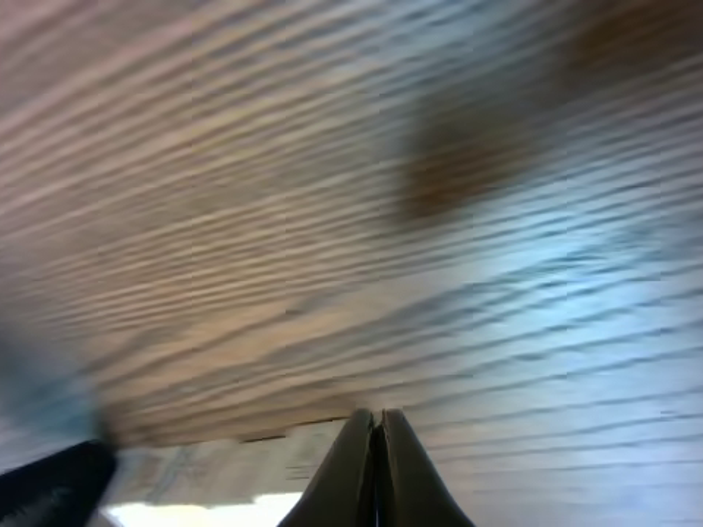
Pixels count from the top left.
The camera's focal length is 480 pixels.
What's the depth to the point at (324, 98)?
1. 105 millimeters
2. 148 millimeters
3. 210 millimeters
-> 1
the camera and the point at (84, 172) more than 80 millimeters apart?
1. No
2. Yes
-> 2
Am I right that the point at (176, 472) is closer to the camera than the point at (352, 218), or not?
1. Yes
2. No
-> 2
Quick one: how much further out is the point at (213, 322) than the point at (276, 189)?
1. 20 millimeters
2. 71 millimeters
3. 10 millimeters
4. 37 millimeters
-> 4
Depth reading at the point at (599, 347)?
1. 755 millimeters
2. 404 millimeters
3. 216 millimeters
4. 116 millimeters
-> 4
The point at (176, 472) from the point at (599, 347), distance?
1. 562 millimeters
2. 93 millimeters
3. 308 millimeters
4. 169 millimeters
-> 4
